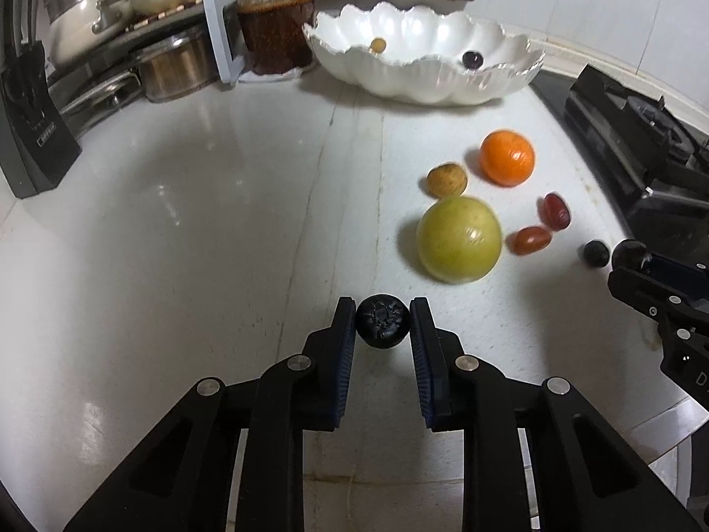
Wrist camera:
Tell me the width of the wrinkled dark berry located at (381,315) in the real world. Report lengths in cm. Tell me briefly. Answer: Just about 2.1 cm.
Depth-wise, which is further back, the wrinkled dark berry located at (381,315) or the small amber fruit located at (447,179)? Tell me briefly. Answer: The farther one is the small amber fruit.
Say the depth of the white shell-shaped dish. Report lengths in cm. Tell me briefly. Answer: Maybe 22.3 cm.
